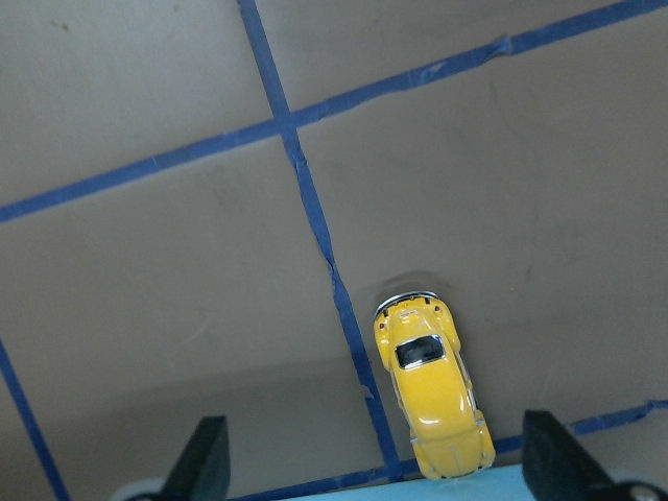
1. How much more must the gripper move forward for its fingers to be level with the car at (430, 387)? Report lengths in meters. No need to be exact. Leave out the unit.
0.11
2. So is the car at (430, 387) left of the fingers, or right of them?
right
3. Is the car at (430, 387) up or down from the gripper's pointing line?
down
